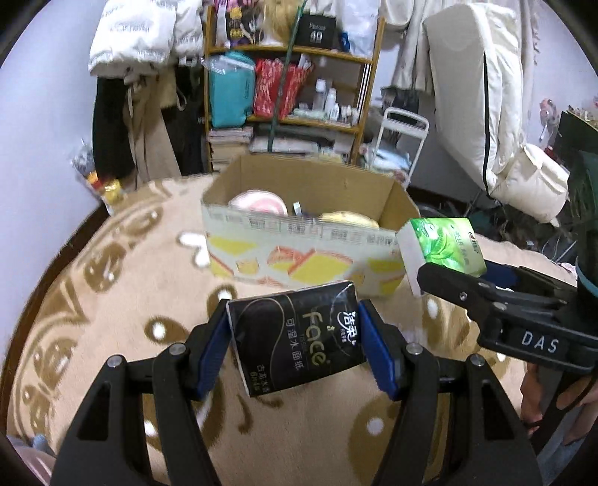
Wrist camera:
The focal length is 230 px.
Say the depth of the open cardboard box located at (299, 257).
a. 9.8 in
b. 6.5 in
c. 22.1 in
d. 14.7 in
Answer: a
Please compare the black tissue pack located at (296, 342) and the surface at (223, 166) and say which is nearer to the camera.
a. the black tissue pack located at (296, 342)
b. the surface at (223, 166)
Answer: a
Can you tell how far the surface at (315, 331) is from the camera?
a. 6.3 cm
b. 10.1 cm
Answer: b
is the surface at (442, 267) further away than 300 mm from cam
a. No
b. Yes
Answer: a
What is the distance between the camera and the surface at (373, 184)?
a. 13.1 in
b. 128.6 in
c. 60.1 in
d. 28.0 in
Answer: a
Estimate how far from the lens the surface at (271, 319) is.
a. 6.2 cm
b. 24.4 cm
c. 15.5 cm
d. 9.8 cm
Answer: d
